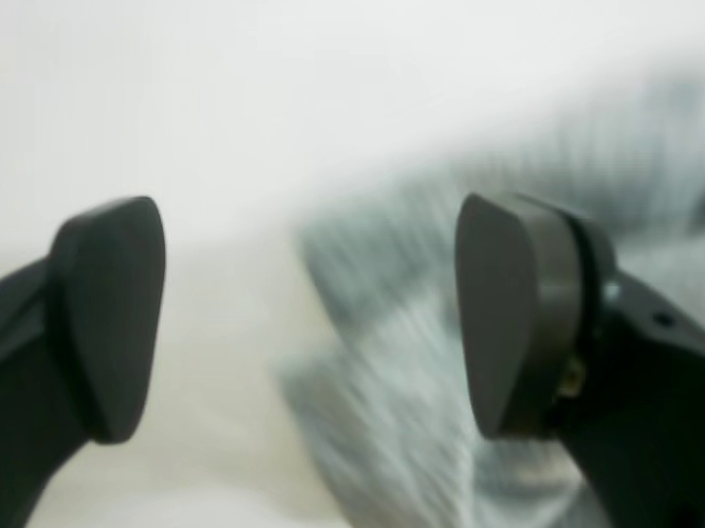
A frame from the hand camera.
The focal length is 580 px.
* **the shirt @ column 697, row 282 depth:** 15.9 cm
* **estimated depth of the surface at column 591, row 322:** 7.6 cm
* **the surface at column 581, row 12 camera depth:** 16.3 cm
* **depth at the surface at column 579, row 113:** 16.6 cm
